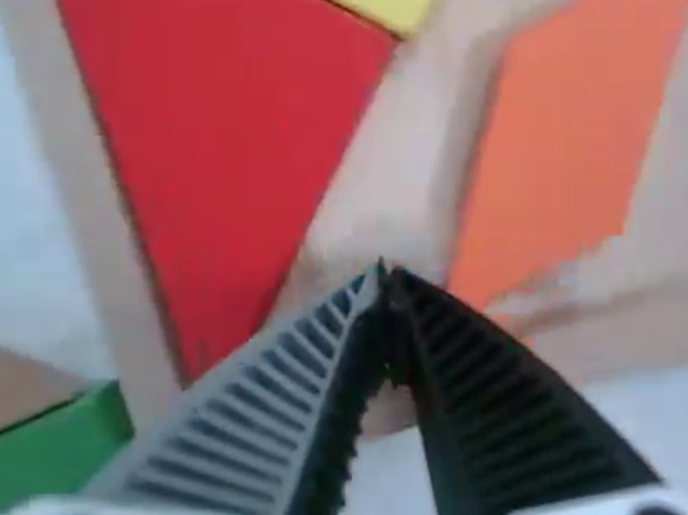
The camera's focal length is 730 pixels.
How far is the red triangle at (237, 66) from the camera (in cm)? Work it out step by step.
Physical size ≈ 4.7 cm
Opposite edges: (98, 115), (365, 22)
Apparent size = sqrt((365 - 98)^2 + (115 - 22)^2) = 283 px
Depth = focal length * physical size / apparent size = 730 * 4.7 / 283 = 12.1 cm
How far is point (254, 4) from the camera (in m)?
0.12
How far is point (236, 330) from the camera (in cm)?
12.1
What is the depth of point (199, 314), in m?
0.12
